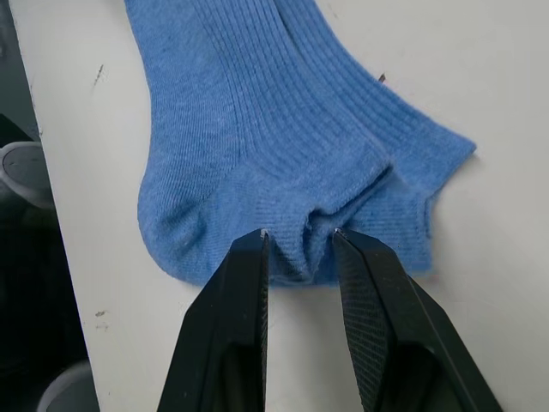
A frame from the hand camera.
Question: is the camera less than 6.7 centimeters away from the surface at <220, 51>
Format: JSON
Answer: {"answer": false}

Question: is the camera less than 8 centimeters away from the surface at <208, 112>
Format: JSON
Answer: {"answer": false}

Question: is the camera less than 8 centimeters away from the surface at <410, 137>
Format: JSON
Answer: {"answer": false}

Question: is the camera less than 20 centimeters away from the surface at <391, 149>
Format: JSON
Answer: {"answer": true}

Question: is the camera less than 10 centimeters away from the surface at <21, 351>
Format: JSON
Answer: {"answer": false}

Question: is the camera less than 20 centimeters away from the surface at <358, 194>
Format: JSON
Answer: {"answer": true}

